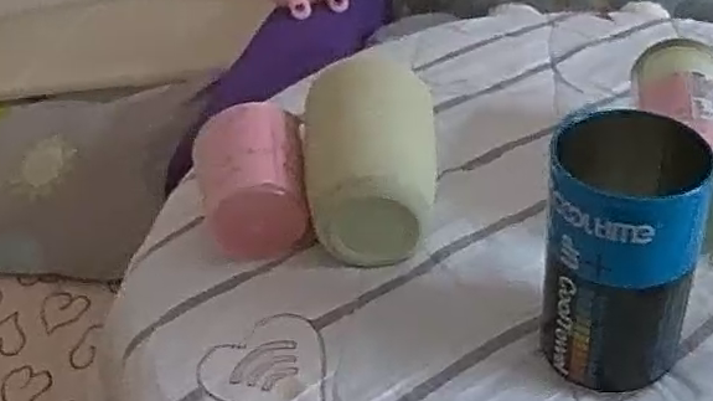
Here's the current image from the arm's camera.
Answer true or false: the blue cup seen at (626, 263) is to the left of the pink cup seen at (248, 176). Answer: false
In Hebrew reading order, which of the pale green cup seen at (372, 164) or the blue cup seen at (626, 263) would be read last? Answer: the pale green cup
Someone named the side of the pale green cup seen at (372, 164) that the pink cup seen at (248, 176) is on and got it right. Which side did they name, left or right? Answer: left
